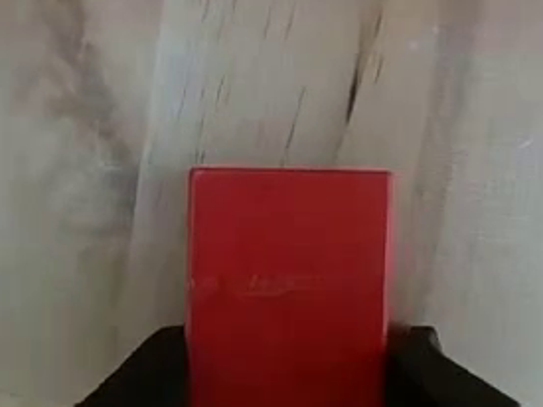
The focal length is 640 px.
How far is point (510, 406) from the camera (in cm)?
7.4
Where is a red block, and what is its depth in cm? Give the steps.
Pixel: (287, 354)
Edge pixels: (189, 364), (384, 367)
Size in the image = √((384 − 189)² + (367 − 364)²) = 195 px
Physical size ≈ 2.7 cm
Distance from the camera = focal length × physical size ÷ size in the image = 640 × 2.7 ÷ 195 = 8.9 cm
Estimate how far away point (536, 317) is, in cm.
9.9
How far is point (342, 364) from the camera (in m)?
0.090
